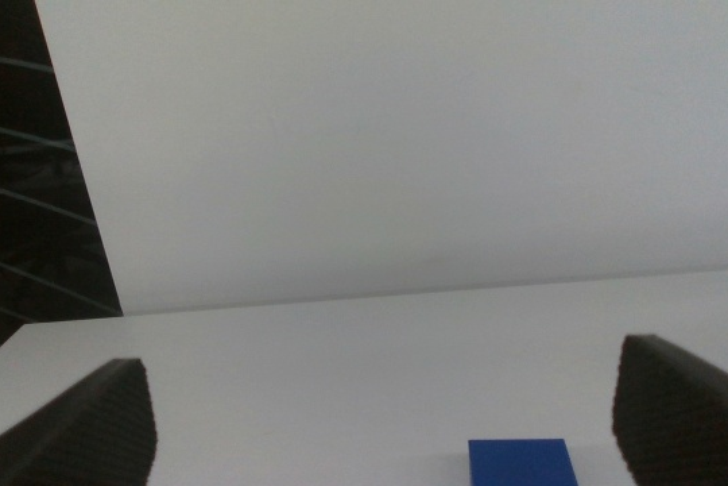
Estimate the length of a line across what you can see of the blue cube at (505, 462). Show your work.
Real span ~ 5.2 cm
Edges: (469, 462), (570, 462)
Apparent span = 570 - 469 = 101 px
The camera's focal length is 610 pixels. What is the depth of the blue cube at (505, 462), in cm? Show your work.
Distance = focal length * real span / apparent span = 610 * 5.2 / 101 = 31.4 cm
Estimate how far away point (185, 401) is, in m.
0.472
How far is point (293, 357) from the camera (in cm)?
51.7
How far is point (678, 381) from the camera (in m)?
0.096
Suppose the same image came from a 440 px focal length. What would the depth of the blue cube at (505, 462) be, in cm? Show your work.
Distance = focal length * real span / apparent span = 440 * 5.2 / 101 = 22.7 cm
